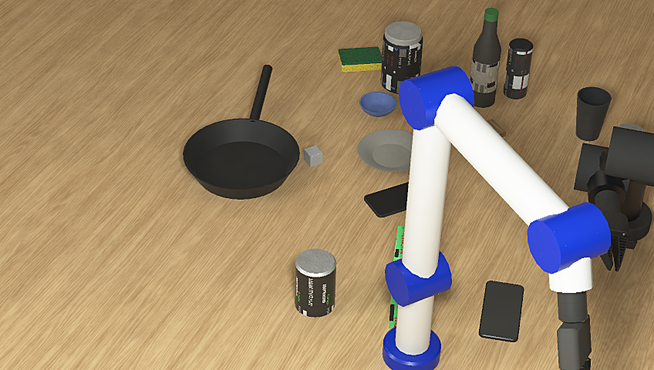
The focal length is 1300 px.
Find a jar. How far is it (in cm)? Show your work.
Location: (400, 55)
Endpoints: (382, 56), (421, 58)
Size in the image = √((421 - 382)² + (58 - 56)²) = 39 px
True size ≈ 8.7 cm
Distance from the camera = focal length · true size / size in the image = 1300 · 8.7 / 39 = 290.0 cm
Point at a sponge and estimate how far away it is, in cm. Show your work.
Location: (359, 59)
Endpoints: (339, 60), (381, 58)
Size in the image = √((381 - 339)² + (60 - 58)²) = 42 px
True size ≈ 9.8 cm
Distance from the camera = focal length · true size / size in the image = 1300 · 9.8 / 42 = 303.3 cm
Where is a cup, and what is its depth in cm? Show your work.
Location: (591, 112)
Endpoints: (576, 113), (605, 114)
Size in the image = √((605 - 576)² + (114 - 113)²) = 29 px
True size ≈ 6.1 cm
Distance from the camera = focal length · true size / size in the image = 1300 · 6.1 / 29 = 273.4 cm
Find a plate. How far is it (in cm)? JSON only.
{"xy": [386, 149], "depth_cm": 275.8}
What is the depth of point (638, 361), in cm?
230.5
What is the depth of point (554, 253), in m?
1.76
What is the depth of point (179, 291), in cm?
241.6
